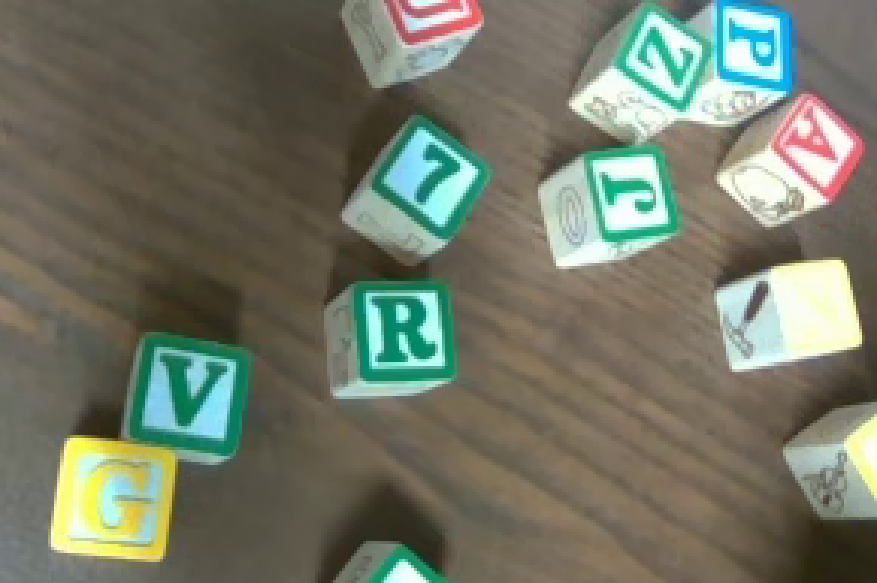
which way must the yellow-faced cube at pixel column 119, row 475 travel sideways to end up centred in the photo? Return JSON.
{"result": "right"}
Looking at this image, is the yellow-faced cube at pixel column 119, row 475 narrow enough for a gripper whose fingers open to 1 cm? Return JSON.
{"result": false}
From the yellow-faced cube at pixel column 119, row 475, in which camera directions and by how much does the green-framed cube at pixel column 185, row 403 lie? Left/right, up/down, forward/back please. (Unit: cm) No need to be exact. Count right and down and forward as positive. Return JSON.
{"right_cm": 2, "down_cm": -2, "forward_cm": 1}
Is the green-framed cube at pixel column 185, row 403 narrow enough relative to a 5 cm gripper opening? Return JSON.
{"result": true}
